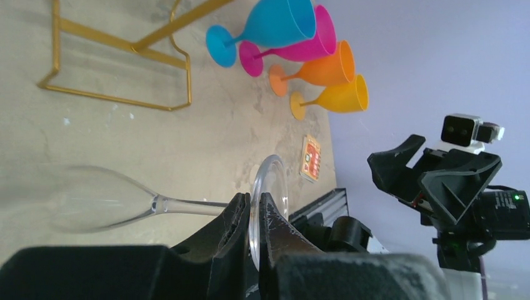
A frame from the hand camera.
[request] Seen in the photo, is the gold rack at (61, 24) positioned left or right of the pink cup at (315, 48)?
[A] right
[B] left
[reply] [B] left
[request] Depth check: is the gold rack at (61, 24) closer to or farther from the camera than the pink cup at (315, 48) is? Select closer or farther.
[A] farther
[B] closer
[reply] [B] closer
